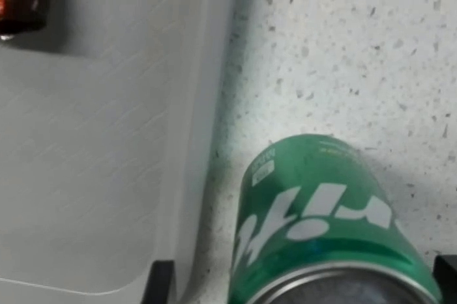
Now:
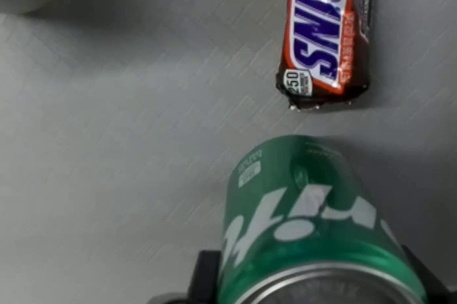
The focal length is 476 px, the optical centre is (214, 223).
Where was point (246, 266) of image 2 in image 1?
moved
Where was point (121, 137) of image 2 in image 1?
out of view
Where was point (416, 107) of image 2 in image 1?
[114, 65]
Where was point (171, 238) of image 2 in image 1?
out of view
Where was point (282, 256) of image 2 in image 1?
moved
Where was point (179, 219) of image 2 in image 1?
out of view
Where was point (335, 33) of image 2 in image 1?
out of view
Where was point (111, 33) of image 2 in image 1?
out of view
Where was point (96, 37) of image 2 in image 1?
out of view
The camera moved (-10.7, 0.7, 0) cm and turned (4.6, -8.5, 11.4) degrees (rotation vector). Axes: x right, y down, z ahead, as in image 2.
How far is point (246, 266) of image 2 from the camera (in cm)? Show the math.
Same point in image 1: it moved, so can't triangulate
Depth by eye ≈ 13.0 cm
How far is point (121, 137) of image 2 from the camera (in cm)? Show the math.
Same point in image 1: out of view, so can't triangulate
Depth by eye ≈ 22.4 cm
